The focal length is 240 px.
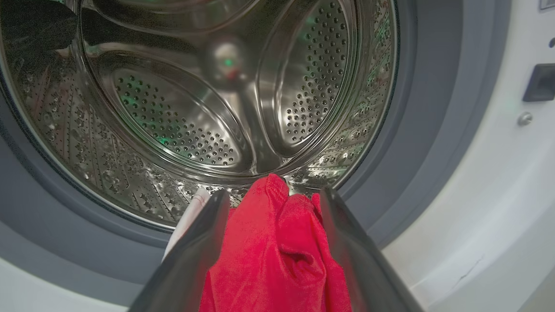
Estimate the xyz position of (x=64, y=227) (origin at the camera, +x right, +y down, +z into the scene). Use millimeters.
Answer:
(-199, 67, 205)

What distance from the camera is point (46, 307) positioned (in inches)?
6.11

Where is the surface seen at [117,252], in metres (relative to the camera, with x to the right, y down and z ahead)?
(-0.158, 0.095, 0.219)

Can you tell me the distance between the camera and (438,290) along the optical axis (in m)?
0.176

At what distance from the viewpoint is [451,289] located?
0.575 ft

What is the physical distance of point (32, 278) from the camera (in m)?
0.156

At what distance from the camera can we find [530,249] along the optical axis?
15.9 cm

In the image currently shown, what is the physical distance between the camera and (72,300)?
0.164 meters

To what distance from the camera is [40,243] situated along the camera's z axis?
176 mm

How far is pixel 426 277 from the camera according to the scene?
17.5 centimetres

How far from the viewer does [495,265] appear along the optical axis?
0.544 feet

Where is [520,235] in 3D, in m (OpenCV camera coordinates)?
(0.169, 0.055, 0.155)
